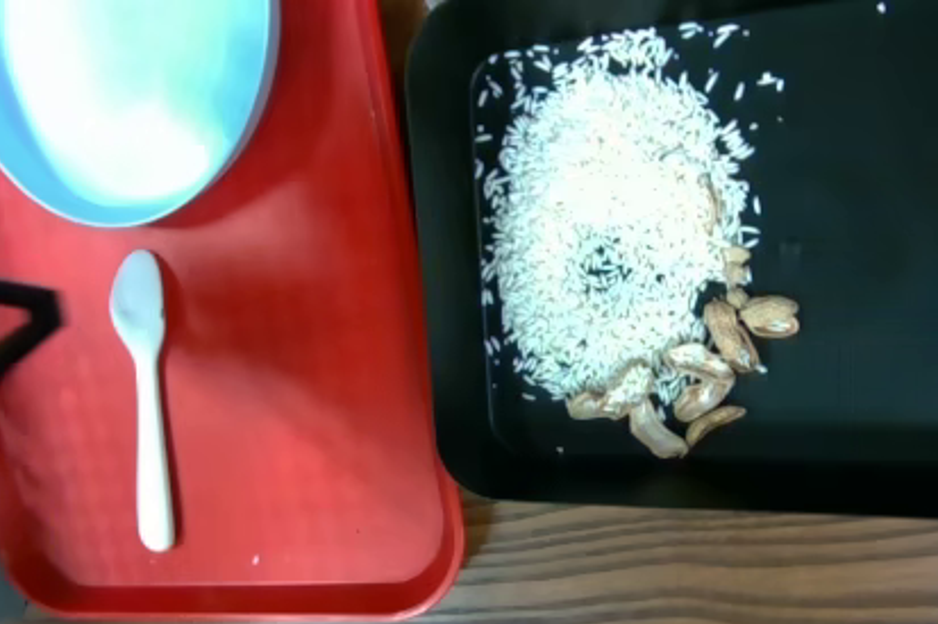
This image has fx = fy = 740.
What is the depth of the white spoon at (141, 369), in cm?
39.1
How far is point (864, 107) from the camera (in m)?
0.258
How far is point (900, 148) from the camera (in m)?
0.257
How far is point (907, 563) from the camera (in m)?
0.287
